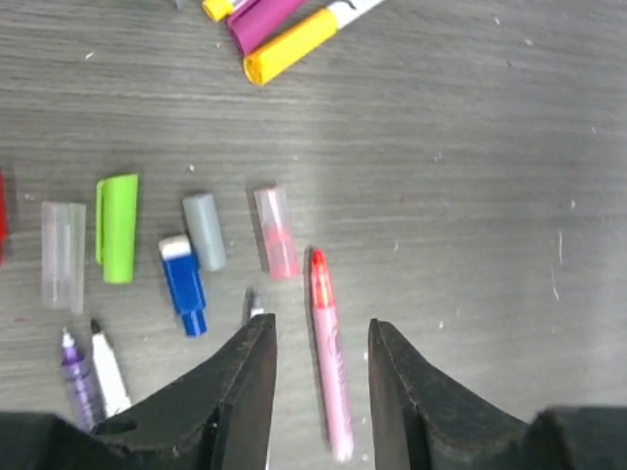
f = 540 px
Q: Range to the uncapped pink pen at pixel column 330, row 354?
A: 24.4cm.
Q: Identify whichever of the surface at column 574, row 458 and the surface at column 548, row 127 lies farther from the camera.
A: The surface at column 548, row 127.
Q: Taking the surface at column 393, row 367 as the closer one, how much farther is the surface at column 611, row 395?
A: 22.8cm.
